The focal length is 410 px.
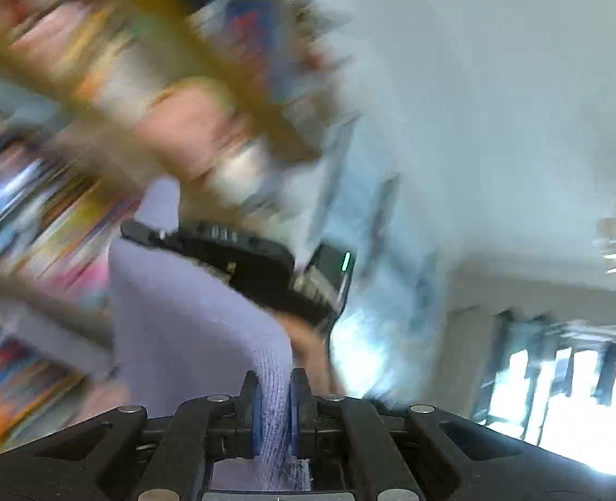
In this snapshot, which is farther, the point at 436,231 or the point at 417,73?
the point at 436,231

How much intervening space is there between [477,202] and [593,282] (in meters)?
1.31

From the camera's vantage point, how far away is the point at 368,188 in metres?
2.08

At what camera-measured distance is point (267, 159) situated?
0.97 meters

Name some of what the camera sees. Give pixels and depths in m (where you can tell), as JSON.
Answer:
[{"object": "bright window", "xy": [569, 412]}, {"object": "blurred bookshelf", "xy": [71, 84], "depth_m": 0.522}]

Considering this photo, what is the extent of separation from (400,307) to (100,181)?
216.9 centimetres

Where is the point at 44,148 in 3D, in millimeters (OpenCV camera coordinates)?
(-431, -178, 560)

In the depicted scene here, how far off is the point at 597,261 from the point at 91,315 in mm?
3235

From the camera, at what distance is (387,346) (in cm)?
243.4

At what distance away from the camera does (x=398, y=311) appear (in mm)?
2533

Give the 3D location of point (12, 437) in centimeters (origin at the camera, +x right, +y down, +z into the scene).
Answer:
(-48.6, 30.1, 49.2)

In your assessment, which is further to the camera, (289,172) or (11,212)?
(289,172)

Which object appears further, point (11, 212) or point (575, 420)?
point (575, 420)

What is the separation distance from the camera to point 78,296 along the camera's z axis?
61.8 cm

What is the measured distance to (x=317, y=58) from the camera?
98.4 centimetres

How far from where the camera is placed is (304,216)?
43.67 inches

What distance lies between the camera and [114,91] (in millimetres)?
659

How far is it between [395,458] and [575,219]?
291.5 centimetres
